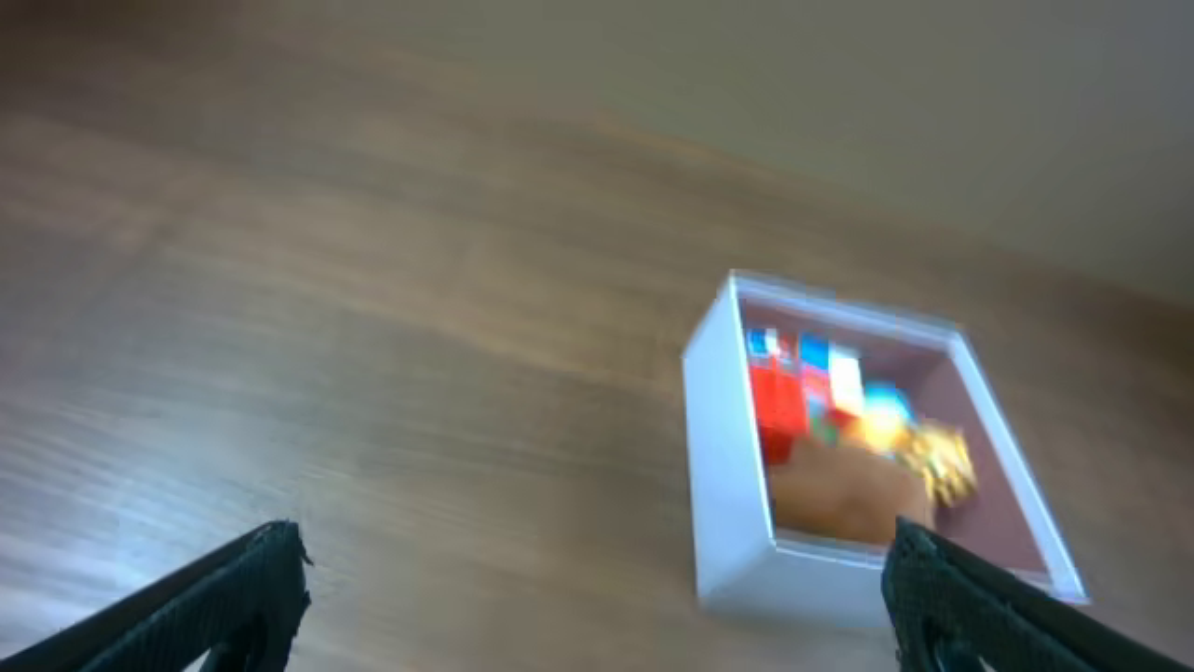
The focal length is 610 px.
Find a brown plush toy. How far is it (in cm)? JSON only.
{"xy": [840, 491], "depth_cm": 35.4}
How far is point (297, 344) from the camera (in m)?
0.395
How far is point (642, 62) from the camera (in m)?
0.653
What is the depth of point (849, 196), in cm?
72.9
